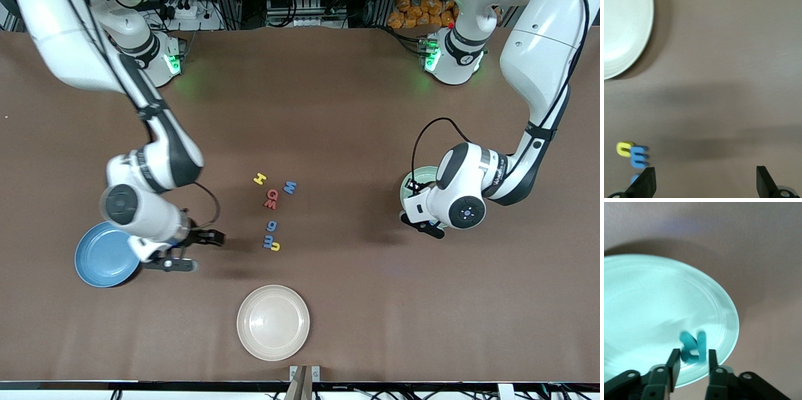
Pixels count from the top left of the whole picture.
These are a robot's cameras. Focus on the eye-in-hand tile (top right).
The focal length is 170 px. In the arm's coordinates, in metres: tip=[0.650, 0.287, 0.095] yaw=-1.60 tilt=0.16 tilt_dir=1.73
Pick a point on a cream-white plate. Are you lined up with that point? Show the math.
Cream-white plate: at (606, 39)
Where the gripper would land: (719, 136)
Error right in the picture ≈ -0.172 m
Error up in the picture ≈ 0.147 m
Picture right, in the arm's axes = (cos(yaw), sin(yaw)) = (cos(-1.60), sin(-1.60)) = (-0.029, -1.000)
Picture up, in the arm's axes = (-sin(yaw), cos(yaw)) = (1.000, -0.029)
Move = error right * picture right + error up * picture up = -0.172 * (-0.029, -1.000) + 0.147 * (1.000, -0.029) = (0.152, 0.168) m
Goal = tip + move = (0.650, 0.287) + (0.152, 0.168) = (0.802, 0.455) m
Distance to move = sqrt(0.152^2 + 0.168^2) = 0.227 m
Lined up (within 0.02 m)? 0.227 >= 0.02, so no
